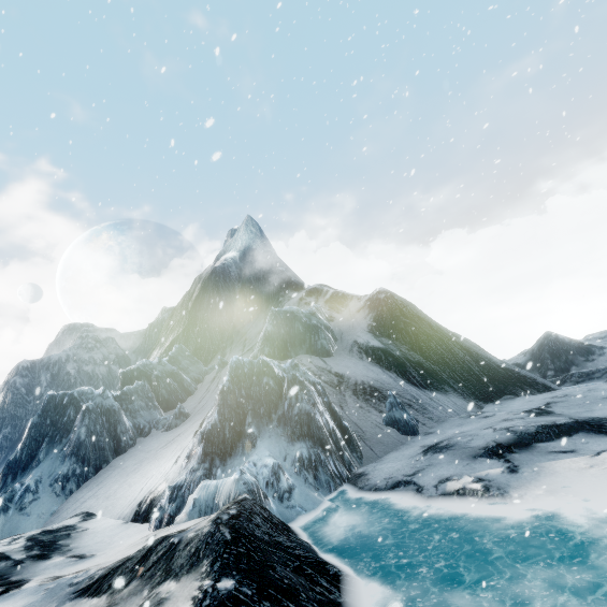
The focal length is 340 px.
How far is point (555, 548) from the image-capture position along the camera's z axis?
5781 mm

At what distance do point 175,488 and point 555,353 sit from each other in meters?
33.5

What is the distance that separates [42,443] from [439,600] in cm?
2368

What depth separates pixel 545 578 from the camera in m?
5.12

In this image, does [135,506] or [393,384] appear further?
[393,384]

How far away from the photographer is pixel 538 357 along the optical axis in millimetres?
32694

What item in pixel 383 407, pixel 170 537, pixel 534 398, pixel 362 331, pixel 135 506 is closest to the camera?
pixel 170 537

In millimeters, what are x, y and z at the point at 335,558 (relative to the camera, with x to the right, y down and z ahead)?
(653, 5283, 7000)

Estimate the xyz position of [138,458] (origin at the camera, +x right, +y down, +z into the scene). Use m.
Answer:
(-9.38, 8.83, 18.96)

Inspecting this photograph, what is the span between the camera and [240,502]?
7634mm

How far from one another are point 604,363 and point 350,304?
21063 mm

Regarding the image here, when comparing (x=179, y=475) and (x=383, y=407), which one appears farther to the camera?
(x=383, y=407)

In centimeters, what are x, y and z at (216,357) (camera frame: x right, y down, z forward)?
(-889, 561, 3453)

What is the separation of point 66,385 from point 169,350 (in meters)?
36.5

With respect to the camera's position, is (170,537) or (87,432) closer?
(170,537)

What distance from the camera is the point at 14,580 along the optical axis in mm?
8227

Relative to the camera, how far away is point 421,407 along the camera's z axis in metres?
17.8

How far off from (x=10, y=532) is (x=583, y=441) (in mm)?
22158

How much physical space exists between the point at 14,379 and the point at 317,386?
65.9 m

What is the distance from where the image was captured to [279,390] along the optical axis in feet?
53.7

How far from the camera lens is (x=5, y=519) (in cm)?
1517

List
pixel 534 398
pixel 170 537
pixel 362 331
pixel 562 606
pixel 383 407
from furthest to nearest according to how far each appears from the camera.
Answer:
1. pixel 362 331
2. pixel 534 398
3. pixel 383 407
4. pixel 170 537
5. pixel 562 606

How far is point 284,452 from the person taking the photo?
12838 mm
